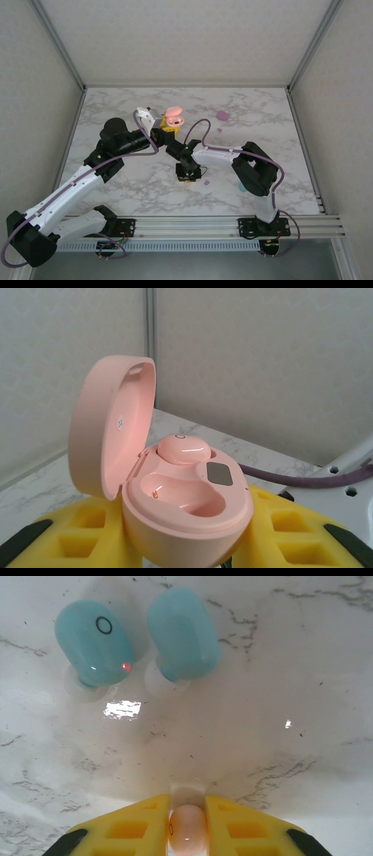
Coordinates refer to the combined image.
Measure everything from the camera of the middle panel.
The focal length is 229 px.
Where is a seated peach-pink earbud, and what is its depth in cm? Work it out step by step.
Position in the image: (182, 450)
Edge pixels: (157, 450), (209, 450)
Apparent span = 209 − 157 = 52 px
True span ≈ 2.1 cm
Distance = focal length × true span / apparent span = 229 × 2.1 / 52 = 9.2 cm
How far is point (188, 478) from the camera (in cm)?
7.6
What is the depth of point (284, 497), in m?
0.16
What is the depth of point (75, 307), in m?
0.56
